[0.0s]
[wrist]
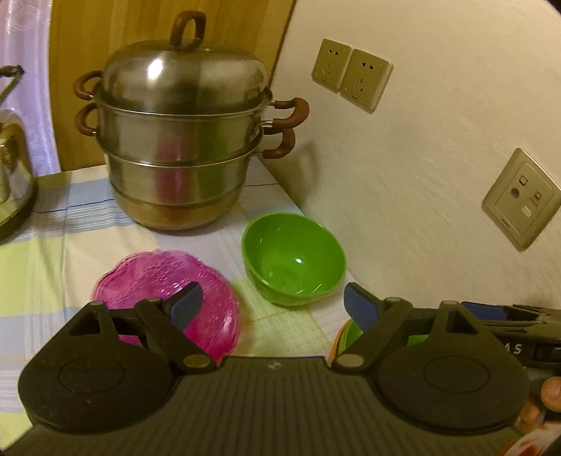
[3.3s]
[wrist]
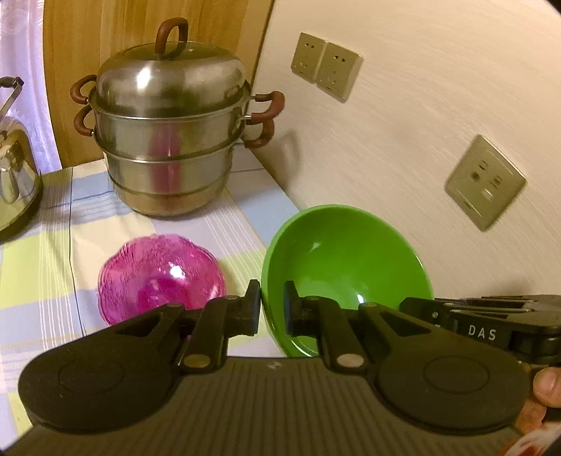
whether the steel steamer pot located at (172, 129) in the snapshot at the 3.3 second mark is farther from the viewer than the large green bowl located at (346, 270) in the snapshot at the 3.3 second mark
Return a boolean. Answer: true
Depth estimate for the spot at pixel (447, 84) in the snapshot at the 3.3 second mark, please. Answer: Depth: 23.9 cm.
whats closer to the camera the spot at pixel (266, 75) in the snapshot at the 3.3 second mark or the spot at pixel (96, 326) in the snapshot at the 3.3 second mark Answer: That would be the spot at pixel (96, 326) in the snapshot at the 3.3 second mark.
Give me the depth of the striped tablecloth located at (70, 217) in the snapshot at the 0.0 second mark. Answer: About 37.1 cm from the camera.
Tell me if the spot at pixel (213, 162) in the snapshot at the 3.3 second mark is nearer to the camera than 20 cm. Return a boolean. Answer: false
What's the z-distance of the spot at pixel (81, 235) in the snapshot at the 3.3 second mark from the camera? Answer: Maybe 38.7 cm.
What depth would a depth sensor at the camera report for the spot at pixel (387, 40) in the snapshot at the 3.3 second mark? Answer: 28.7 cm from the camera.
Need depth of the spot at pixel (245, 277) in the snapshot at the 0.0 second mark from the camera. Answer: Roughly 39.1 cm from the viewpoint.
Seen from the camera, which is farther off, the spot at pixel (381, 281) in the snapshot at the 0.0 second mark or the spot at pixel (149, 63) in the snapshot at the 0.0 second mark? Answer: The spot at pixel (381, 281) in the snapshot at the 0.0 second mark is deeper.
